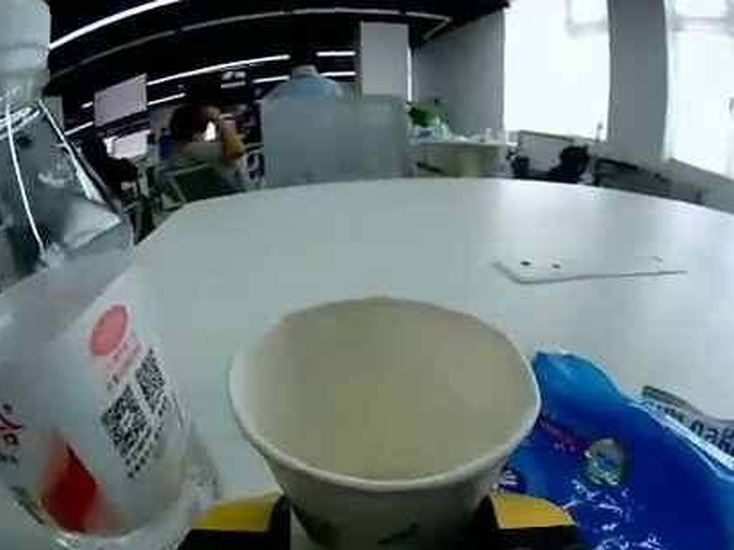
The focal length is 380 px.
[request] What's the camera depth reading for the paper cup at (385, 408) (inches)? Round it. Number only.
[reply] 4
[request] In the actual world, the point at (512, 162) is how far from the paper cup at (385, 408) (inches)? Round it. Number only.
[reply] 104
[request] Under 8 inches from the camera, the point at (193, 315)?
[reply] No.
[request] What's the length of the vector from the point at (223, 312) to the point at (193, 315) (inches)? Round it. Number only.
[reply] 1
[request] I'm trying to tell which is farther from the camera, the point at (604, 82) or the point at (321, 63).
[reply] point at (321, 63)
[request] Measured from the camera, is the point at (325, 241) farther than the point at (512, 162)?
[reply] No.
[request] Is the point at (223, 312) nearer to the point the photo was taken from than the point at (424, 392)?
[reply] No.
